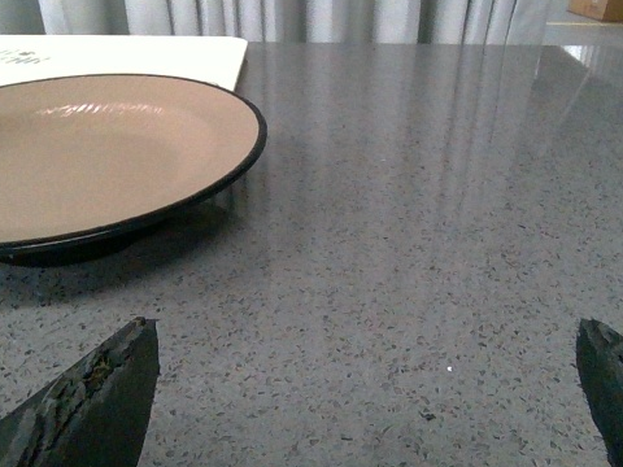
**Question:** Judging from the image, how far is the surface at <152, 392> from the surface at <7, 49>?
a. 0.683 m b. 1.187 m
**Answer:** a.

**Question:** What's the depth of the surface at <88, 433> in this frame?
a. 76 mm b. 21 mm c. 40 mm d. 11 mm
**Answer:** a.

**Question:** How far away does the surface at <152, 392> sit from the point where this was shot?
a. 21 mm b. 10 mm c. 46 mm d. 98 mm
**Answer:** d.

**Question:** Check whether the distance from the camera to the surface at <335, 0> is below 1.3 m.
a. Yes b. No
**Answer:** a.

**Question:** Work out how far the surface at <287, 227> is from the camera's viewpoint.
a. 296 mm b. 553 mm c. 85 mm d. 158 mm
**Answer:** a.

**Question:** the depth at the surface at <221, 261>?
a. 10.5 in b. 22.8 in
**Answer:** a.

